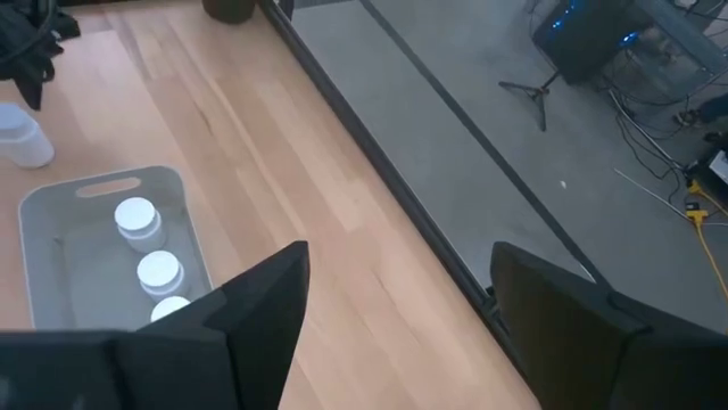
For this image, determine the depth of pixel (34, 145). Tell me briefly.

Pixel (34, 145) sits 16.1 in from the camera.

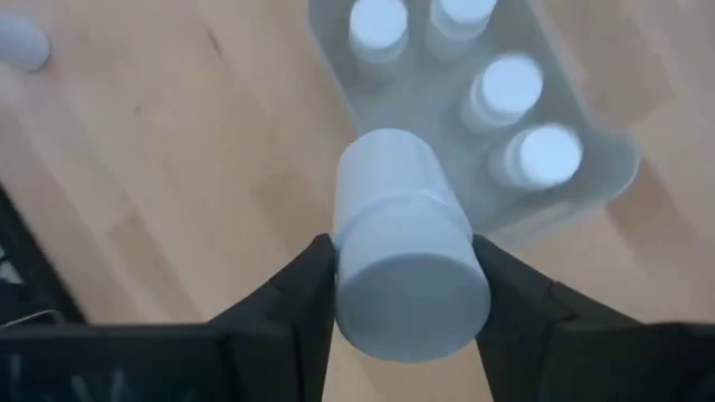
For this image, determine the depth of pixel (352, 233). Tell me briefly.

Pixel (352, 233) sits 3.8 in from the camera.

